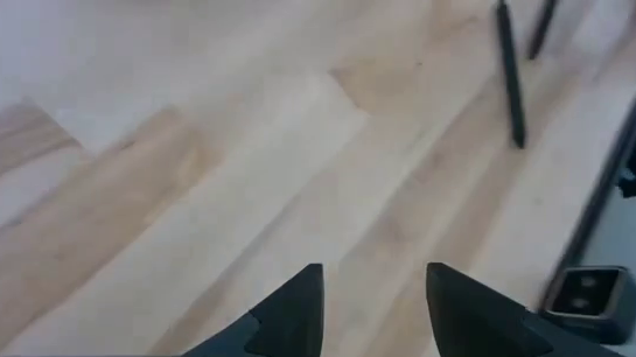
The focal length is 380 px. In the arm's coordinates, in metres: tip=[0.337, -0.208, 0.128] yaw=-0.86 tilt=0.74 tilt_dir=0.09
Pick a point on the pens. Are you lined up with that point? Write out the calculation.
Pens: pixel (510, 71)
Where the gripper would land if it went straight down: (262, 291)
Gap right in the picture ≈ 0.202 m
Gap up in the picture ≈ 0.187 m
Picture right, in the arm's axes = (cos(yaw), sin(yaw)) = (cos(-0.86), sin(-0.86)) = (0.652, -0.758)
Picture up, in the arm's axes = (-sin(yaw), cos(yaw)) = (0.758, 0.652)
Move = gap right × picture right + gap up × picture up = 0.202 × (0.652, -0.758) + 0.187 × (0.758, 0.652) = (0.273, -0.031) m
New position = tip + move = (0.337, -0.208) + (0.273, -0.031) = (0.610, -0.239) m
Length of the move = √(0.273² + (-0.031)²) = 0.275 m
Lined up (within 0.02 m)? 0.275 ≥ 0.02, so no
